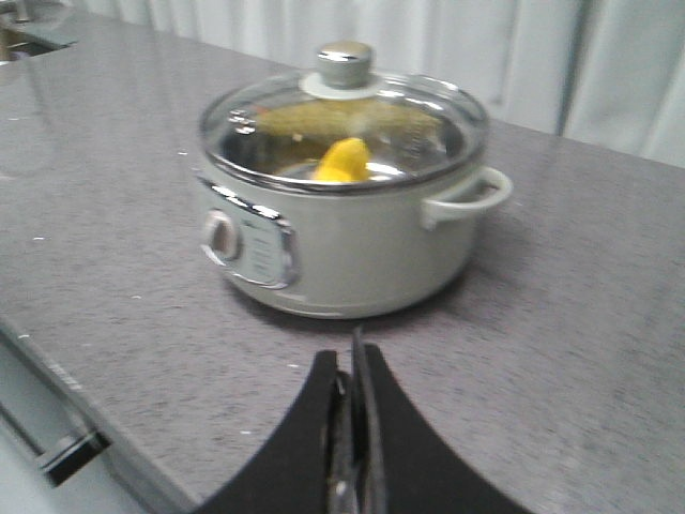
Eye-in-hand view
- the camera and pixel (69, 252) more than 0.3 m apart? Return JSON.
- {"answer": true}
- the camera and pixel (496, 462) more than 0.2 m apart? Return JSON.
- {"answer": true}
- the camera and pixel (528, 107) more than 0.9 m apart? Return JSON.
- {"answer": false}
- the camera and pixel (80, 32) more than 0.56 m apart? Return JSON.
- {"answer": true}
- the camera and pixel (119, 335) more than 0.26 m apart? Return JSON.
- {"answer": true}
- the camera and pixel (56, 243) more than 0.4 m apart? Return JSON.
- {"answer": true}
